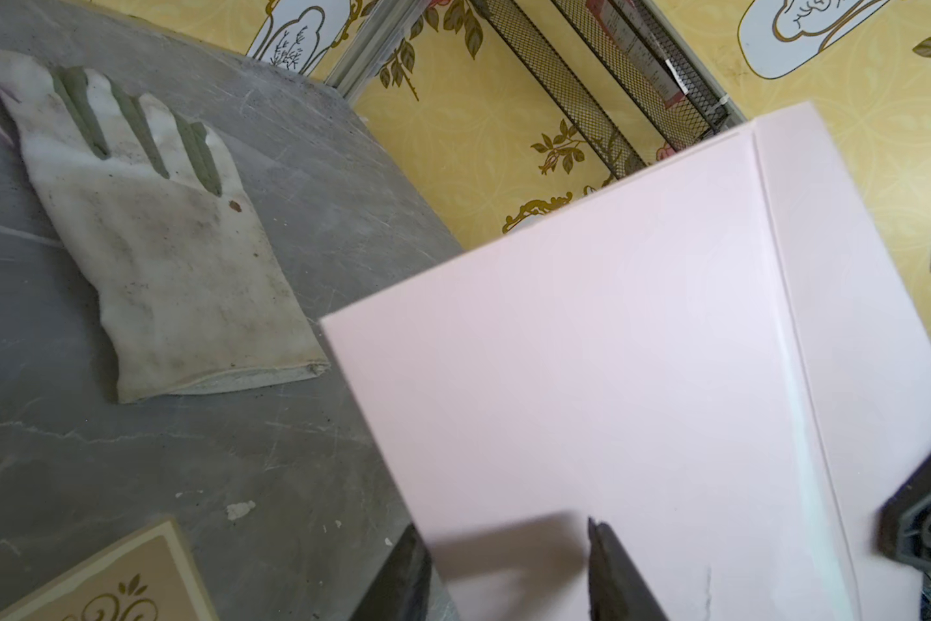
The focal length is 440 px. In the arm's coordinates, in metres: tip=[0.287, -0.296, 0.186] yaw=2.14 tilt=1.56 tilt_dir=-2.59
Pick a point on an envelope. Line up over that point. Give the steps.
Envelope: at (665, 367)
Where the gripper would land: (502, 546)
Gap right in the image ≈ 0.005 m
Gap up in the image ≈ 0.021 m
Image right, in the arm's axes = (cos(yaw), sin(yaw)) = (cos(2.14), sin(2.14)) = (-0.539, 0.842)
Image up, in the arm's axes = (-sin(yaw), cos(yaw)) = (-0.842, -0.539)
Move = gap right × image right + gap up × image up = 0.005 × (-0.539, 0.842) + 0.021 × (-0.842, -0.539) = (-0.020, -0.007) m
Target = tip + move = (0.287, -0.296) + (-0.020, -0.007) = (0.267, -0.303) m
Length of the move = √((-0.020)² + (-0.007)²) = 0.021 m
Lined up before moving (within 0.02 m)? 0.021 ≥ 0.02, so no
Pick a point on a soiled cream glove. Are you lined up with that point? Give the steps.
Soiled cream glove: at (136, 183)
Where the gripper would land: (502, 546)
Gap right in the image ≈ -0.185 m
Gap up in the image ≈ 0.234 m
Image right, in the arm's axes = (cos(yaw), sin(yaw)) = (cos(2.14), sin(2.14)) = (-0.539, 0.842)
Image up, in the arm's axes = (-sin(yaw), cos(yaw)) = (-0.842, -0.539)
Move = gap right × image right + gap up × image up = -0.185 × (-0.539, 0.842) + 0.234 × (-0.842, -0.539) = (-0.097, -0.282) m
Target = tip + move = (0.287, -0.296) + (-0.097, -0.282) = (0.190, -0.578) m
Length of the move = √((-0.097)² + (-0.282)²) = 0.298 m
Lined up (within 0.02 m)? 0.298 ≥ 0.02, so no
